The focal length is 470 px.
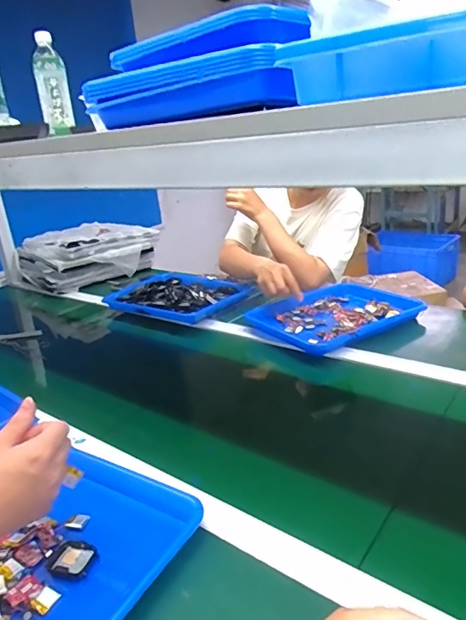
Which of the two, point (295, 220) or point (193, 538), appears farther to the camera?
point (295, 220)

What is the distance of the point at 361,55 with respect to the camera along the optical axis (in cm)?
32.3

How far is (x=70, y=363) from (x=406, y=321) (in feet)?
3.766

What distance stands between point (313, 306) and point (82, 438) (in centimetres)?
56.5

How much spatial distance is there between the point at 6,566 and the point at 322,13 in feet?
1.883

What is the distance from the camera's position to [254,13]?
0.449 metres

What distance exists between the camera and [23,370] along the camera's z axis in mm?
1106

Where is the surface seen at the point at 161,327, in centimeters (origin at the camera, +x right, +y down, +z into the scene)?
(-18.2, 4.4, 119.8)

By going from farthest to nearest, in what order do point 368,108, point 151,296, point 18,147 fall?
point 151,296, point 18,147, point 368,108

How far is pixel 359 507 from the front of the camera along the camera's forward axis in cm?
54.0

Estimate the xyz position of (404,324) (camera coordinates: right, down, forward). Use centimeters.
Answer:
(35.2, 3.0, 96.2)

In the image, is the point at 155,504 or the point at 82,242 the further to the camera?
the point at 82,242

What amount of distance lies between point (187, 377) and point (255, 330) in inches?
46.68

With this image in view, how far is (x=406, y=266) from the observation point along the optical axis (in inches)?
105.98

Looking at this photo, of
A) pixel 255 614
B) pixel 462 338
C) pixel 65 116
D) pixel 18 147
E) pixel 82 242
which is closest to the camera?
pixel 255 614

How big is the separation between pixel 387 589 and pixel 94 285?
1.155 m

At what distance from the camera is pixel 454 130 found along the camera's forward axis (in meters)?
0.275

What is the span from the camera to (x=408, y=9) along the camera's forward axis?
0.325m

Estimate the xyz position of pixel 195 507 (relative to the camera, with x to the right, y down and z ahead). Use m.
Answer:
(-0.040, 0.212, 0.502)

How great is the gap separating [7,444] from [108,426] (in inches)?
12.10

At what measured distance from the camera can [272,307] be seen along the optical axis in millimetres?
1053

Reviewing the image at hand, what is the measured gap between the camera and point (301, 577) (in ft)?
1.515

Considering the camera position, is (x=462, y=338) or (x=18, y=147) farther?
(x=462, y=338)
